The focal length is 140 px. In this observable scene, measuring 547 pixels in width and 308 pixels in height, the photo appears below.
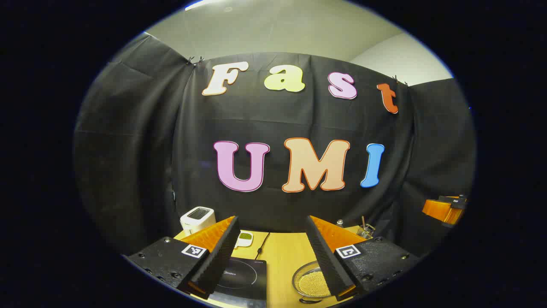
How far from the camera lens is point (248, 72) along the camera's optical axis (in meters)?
0.654

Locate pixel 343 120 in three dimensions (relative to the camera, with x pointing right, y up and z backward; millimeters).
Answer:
(368, 217, -636)

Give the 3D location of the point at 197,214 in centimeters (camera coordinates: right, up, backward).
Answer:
(-38.8, -33.1, -55.8)

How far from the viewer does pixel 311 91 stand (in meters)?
0.647

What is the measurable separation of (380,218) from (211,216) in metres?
1.024

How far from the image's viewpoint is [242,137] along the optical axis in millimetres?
658

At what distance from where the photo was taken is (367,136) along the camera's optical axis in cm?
62.3

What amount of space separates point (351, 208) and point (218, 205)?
30.48 inches

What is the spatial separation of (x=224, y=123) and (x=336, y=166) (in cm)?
62.4

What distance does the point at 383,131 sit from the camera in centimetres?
60.9

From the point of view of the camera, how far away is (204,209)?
0.624 m

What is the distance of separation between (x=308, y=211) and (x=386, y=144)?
645mm

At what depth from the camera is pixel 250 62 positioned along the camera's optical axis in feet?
2.154

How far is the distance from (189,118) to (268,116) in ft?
1.549

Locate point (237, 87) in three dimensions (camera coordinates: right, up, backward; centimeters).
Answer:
(-20.6, 44.4, -65.5)

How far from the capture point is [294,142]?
0.631 metres

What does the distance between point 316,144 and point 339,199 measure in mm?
378

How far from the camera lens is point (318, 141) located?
2.100 feet
